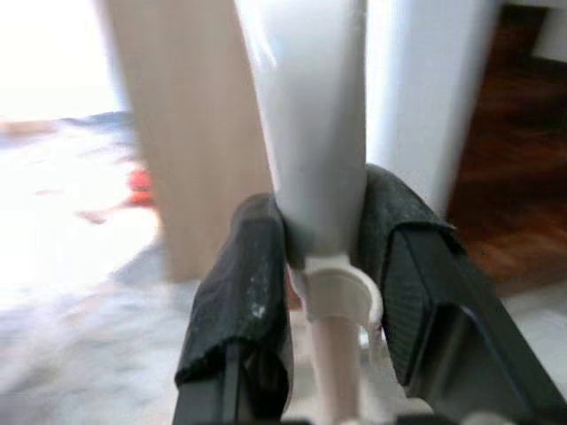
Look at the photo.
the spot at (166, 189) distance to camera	39 inches.
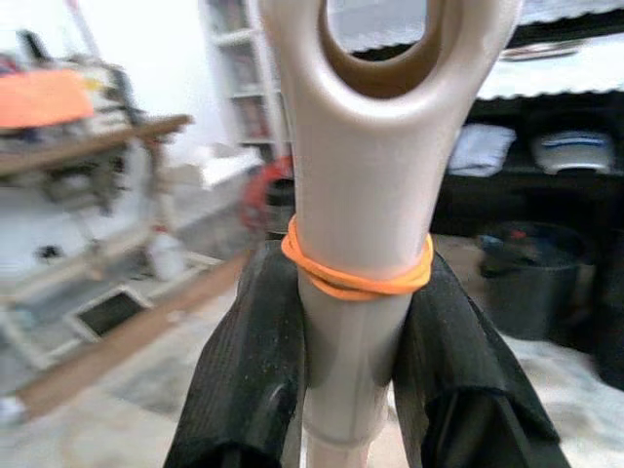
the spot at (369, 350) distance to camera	3 inches.
